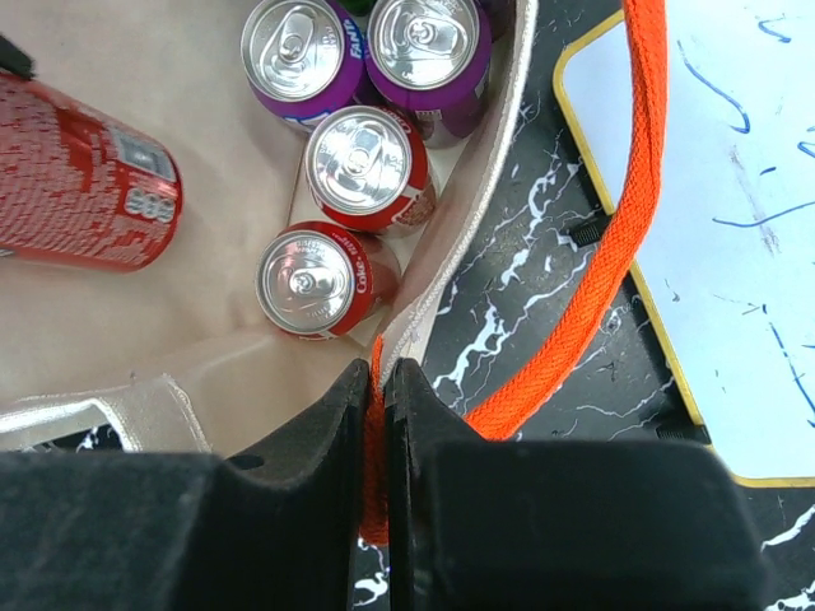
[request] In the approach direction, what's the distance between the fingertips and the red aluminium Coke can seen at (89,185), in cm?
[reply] I'd say 6.8 centimetres.
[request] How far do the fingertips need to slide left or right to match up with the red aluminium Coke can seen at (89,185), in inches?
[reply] Roughly 4.2 inches left for the red aluminium Coke can seen at (89,185).
